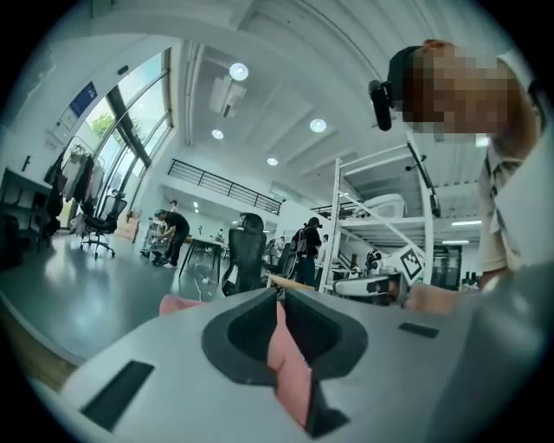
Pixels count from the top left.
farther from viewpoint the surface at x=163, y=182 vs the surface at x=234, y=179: surface at x=234, y=179
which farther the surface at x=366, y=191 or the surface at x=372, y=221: surface at x=366, y=191
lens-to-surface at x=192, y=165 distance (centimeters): 541
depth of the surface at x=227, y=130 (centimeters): 531
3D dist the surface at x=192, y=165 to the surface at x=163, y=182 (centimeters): 161
